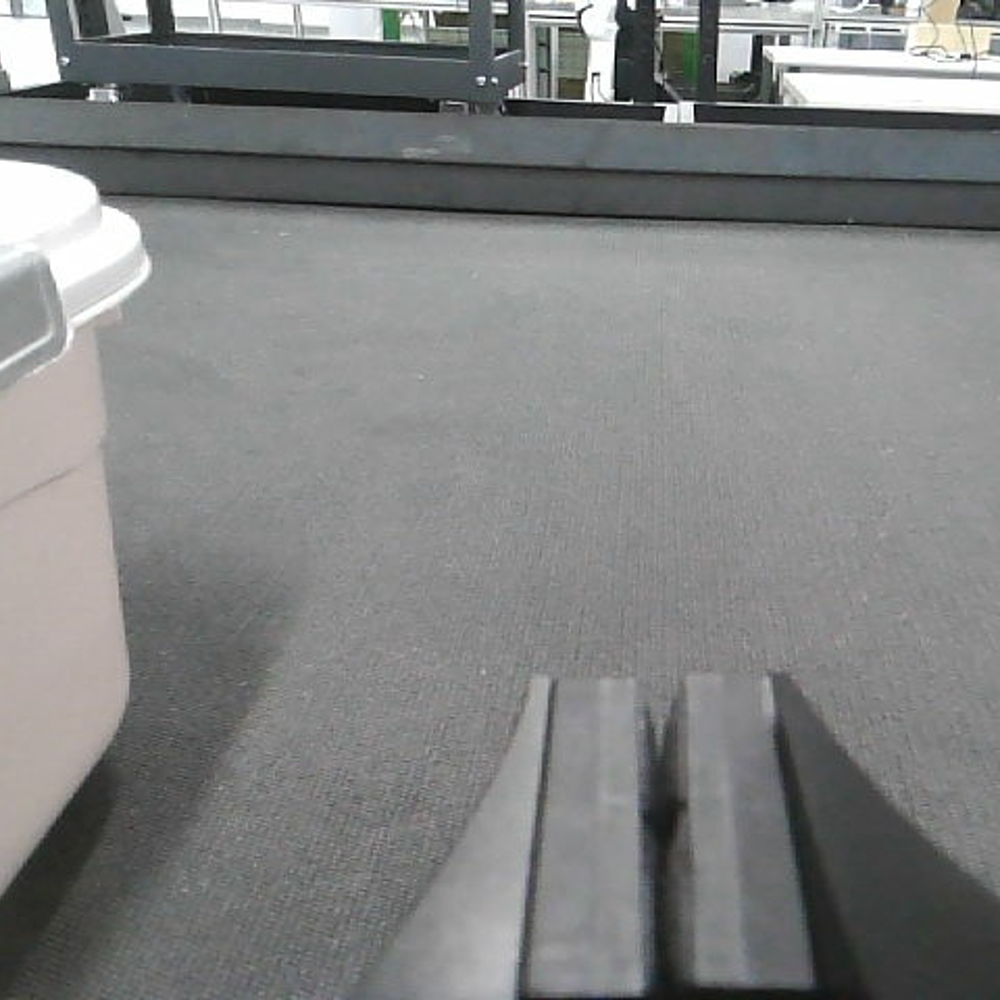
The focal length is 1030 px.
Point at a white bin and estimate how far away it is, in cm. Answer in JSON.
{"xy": [32, 255], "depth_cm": 21.0}
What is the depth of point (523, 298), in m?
0.72
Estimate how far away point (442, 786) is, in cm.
29.7
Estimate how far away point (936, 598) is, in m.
0.40
